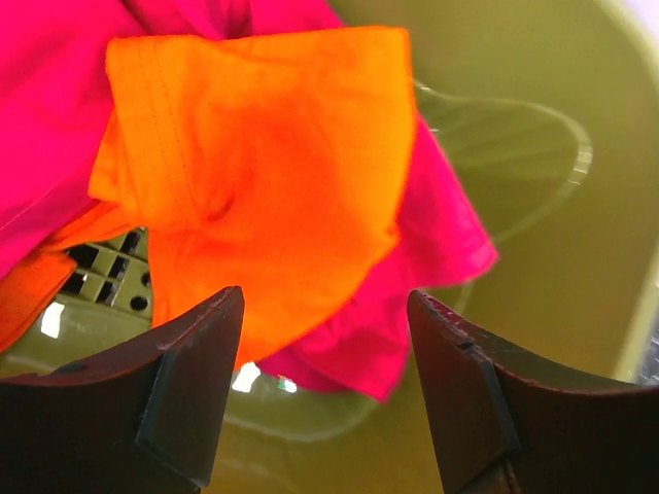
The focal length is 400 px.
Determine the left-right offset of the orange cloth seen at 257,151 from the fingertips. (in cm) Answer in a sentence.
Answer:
The sideways correction needed to align the end effector with the orange cloth seen at 257,151 is 3.0cm left.
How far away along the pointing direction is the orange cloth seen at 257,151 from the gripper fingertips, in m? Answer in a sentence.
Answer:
In the gripper's forward direction, the gap from the tips to the orange cloth seen at 257,151 measures 0.061m.
